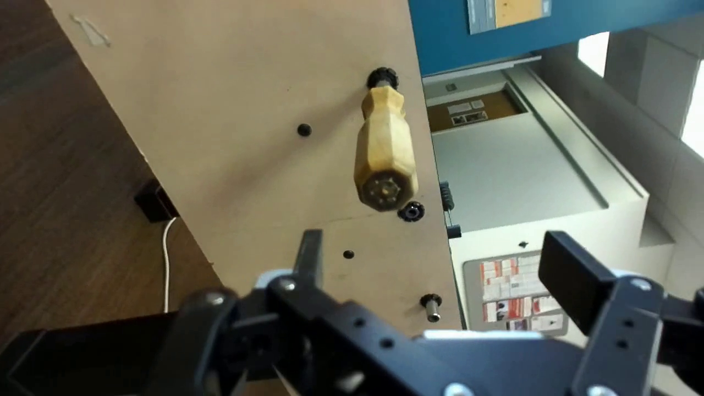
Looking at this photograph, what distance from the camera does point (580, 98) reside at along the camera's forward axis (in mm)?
3364

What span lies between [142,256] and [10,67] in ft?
1.781

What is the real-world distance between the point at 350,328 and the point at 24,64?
1181 millimetres

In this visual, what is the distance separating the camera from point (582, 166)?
9.421ft

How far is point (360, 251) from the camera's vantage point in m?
0.471

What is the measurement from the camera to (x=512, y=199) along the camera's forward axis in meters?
2.829

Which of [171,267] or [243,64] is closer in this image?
[243,64]

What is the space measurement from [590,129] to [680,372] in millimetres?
3724

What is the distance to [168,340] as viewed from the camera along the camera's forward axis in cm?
9.2

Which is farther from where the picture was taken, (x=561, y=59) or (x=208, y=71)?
(x=561, y=59)

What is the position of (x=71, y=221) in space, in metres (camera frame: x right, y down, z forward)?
(-0.675, 0.053, 0.960)

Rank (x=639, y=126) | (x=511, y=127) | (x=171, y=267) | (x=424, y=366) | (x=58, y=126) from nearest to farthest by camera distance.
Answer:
1. (x=424, y=366)
2. (x=58, y=126)
3. (x=171, y=267)
4. (x=639, y=126)
5. (x=511, y=127)

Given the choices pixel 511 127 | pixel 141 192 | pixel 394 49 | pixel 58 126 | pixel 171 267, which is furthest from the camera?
pixel 511 127

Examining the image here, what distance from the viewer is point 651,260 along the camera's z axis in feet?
8.987

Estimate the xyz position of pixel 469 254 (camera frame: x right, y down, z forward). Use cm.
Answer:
(79.1, 38.6, 278.8)

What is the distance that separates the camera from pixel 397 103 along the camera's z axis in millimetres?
297

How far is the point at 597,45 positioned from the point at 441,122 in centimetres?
136.5

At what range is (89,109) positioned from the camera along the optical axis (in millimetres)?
1056

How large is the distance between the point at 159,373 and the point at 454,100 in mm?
4292

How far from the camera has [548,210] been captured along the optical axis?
8.755ft

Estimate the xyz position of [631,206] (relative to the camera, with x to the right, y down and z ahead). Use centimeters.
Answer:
(170.7, 4.7, 250.1)

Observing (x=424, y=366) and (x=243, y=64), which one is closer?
(x=424, y=366)

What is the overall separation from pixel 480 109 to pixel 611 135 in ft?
3.898
